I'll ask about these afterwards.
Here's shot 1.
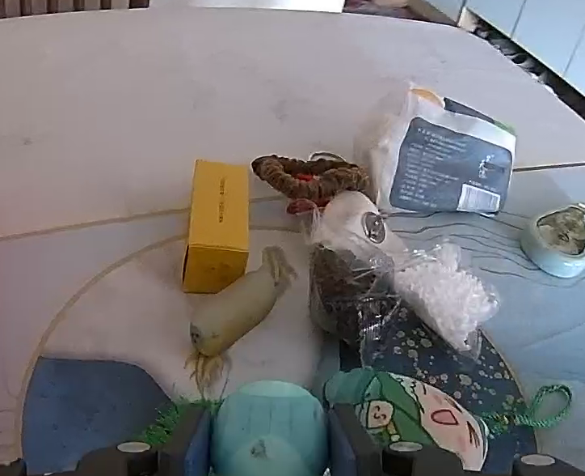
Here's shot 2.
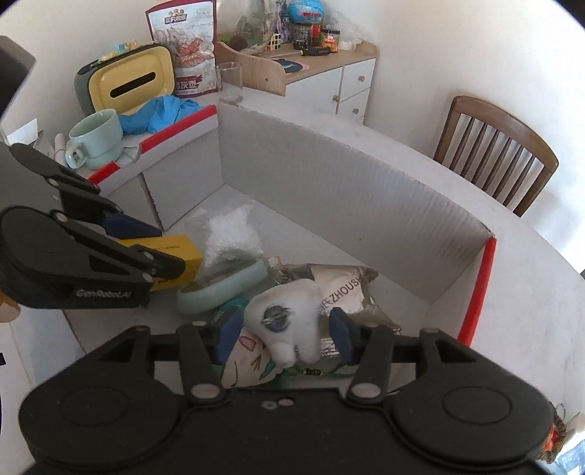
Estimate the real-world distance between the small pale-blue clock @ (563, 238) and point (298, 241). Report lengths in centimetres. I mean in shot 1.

roughly 18.5 centimetres

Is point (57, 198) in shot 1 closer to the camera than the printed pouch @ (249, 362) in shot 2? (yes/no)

no

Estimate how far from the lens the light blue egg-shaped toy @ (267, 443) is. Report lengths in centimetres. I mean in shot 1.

roughly 13.1 centimetres

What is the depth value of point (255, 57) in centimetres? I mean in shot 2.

roughly 48.2 centimetres

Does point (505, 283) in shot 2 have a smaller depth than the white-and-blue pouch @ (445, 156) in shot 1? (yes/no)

yes

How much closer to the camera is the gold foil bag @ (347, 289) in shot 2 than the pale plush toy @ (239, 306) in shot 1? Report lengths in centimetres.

9.2 centimetres

